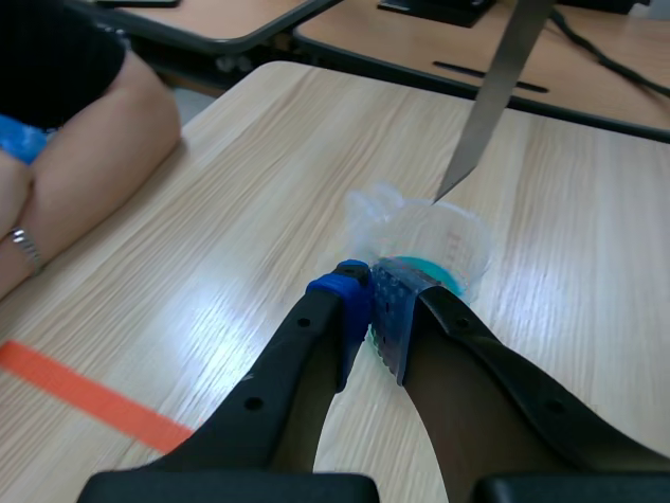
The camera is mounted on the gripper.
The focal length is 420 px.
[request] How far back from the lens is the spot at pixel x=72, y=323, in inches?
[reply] 12.9 inches
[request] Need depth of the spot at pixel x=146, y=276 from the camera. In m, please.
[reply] 0.361 metres
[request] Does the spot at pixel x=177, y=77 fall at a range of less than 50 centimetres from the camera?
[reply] no
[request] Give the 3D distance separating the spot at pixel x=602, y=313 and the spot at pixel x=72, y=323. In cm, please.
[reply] 43.2 centimetres
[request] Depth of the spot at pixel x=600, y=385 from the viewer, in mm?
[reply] 298 millimetres
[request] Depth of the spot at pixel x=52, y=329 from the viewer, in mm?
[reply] 323 millimetres
